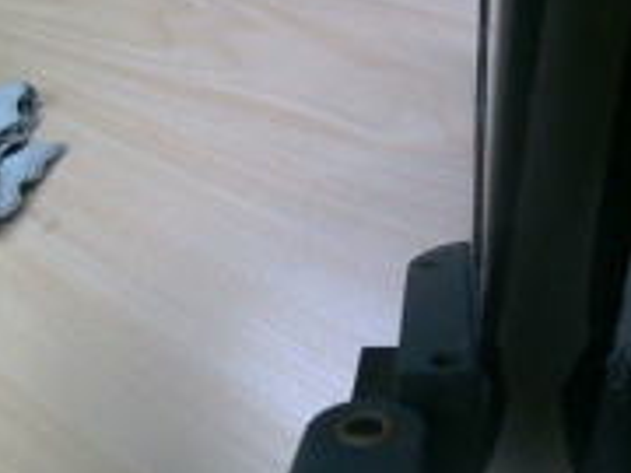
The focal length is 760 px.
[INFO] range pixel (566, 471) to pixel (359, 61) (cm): 21
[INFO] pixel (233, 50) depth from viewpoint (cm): 30
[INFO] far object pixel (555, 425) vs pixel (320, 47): pixel (320, 47)
